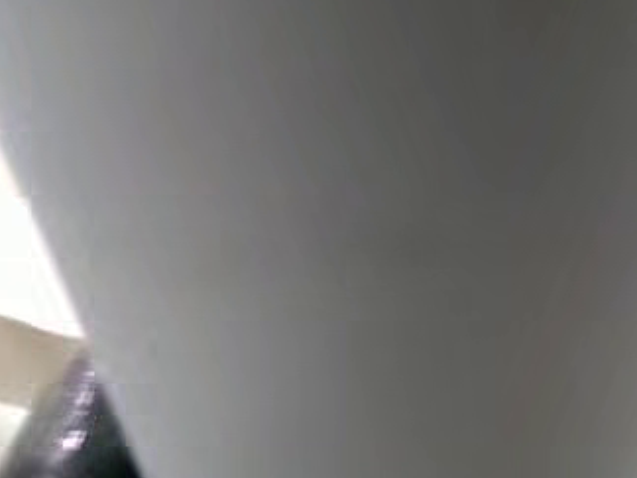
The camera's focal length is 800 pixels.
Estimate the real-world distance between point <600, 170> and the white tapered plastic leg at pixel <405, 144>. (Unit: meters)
0.012 meters
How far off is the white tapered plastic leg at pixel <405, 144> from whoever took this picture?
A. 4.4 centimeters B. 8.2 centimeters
A
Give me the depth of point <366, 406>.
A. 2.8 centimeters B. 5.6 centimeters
B
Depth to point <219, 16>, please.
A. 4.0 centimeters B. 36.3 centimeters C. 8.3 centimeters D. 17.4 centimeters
A
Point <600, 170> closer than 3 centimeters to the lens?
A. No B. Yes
A
